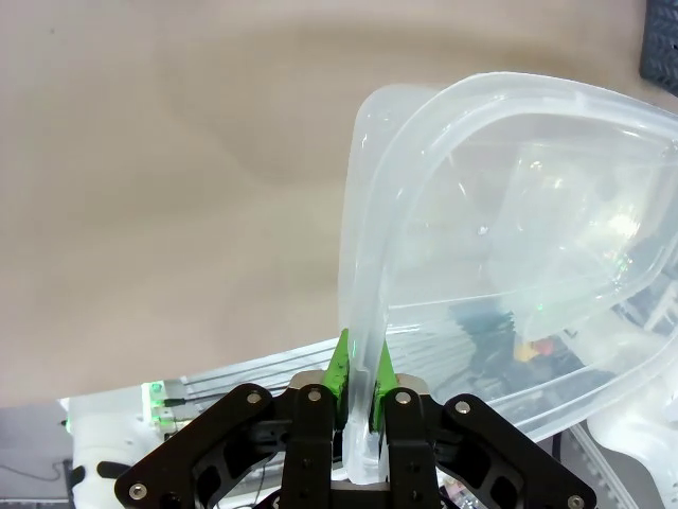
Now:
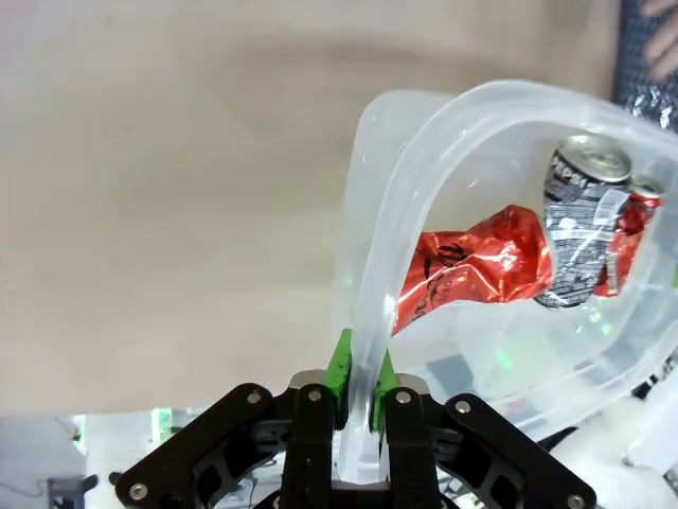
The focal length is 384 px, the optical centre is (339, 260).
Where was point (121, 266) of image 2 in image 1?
[66, 210]
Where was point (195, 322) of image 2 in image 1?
[167, 275]
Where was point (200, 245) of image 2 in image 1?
[161, 170]
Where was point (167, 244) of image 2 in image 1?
[119, 173]
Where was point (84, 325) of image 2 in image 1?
[35, 291]
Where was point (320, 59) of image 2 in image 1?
out of view
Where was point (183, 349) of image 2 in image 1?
[157, 311]
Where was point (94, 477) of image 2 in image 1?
[81, 469]
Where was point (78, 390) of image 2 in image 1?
[46, 372]
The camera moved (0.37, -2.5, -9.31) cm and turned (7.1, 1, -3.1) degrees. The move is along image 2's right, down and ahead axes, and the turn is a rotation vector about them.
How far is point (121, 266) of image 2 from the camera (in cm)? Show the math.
In image 1: (66, 210)
Lens distortion: too large to triangulate
Depth by eye: about 32.3 cm
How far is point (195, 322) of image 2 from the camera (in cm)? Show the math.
In image 1: (167, 275)
Lens distortion: too large to triangulate
Depth by eye: about 37.9 cm
